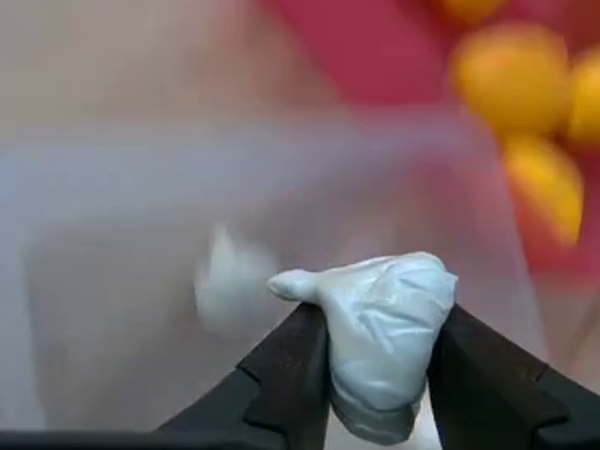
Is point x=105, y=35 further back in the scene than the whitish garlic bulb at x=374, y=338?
Yes
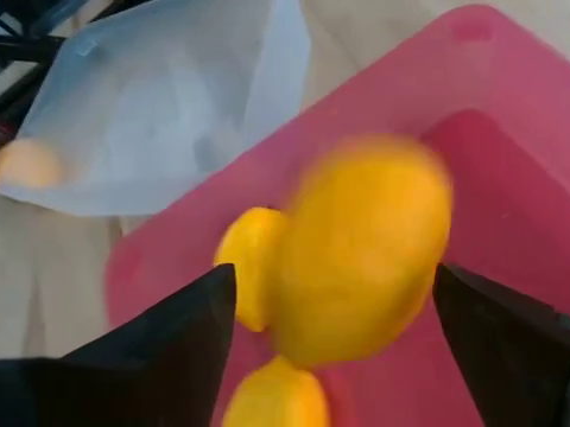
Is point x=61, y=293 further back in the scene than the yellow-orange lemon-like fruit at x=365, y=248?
Yes
